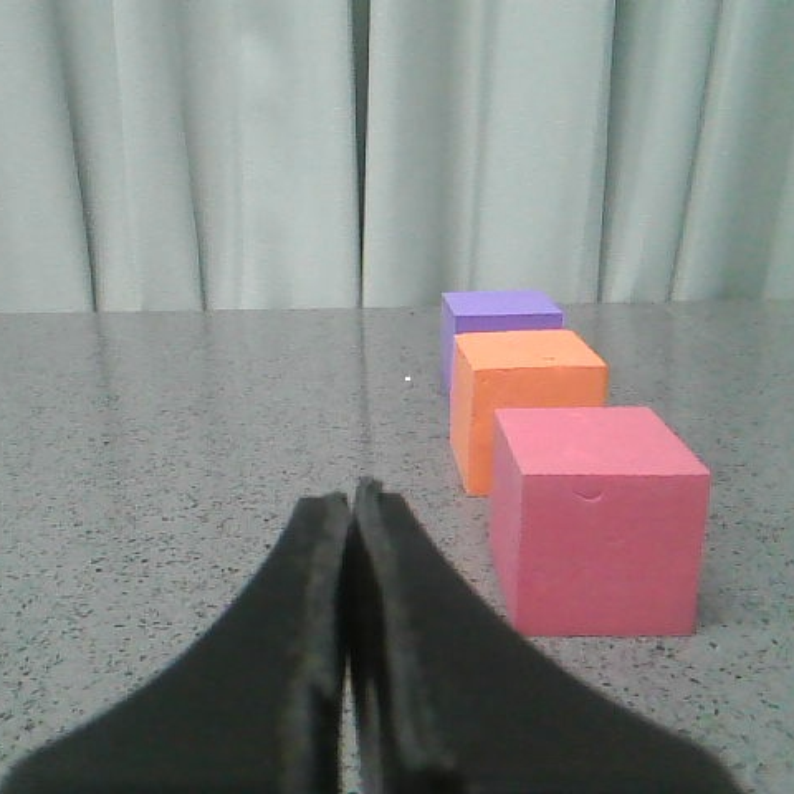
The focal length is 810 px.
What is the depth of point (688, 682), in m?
0.254
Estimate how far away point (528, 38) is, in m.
0.658
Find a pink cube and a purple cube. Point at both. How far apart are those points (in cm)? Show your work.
Pink cube: pixel (599, 492), depth: about 25.9 cm
Purple cube: pixel (515, 310), depth: about 46.4 cm
Gap in the image plane: about 7.2 cm
Depth gap = 46.4 - 25.9 = 20.5 cm
Total distance = sqrt(gap in the image plane^2 + depth gap^2) = sqrt(7.2^2 + 20.5^2) = 21.7 cm
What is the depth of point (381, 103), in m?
0.681
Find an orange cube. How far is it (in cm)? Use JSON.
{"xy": [503, 368], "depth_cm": 35.9}
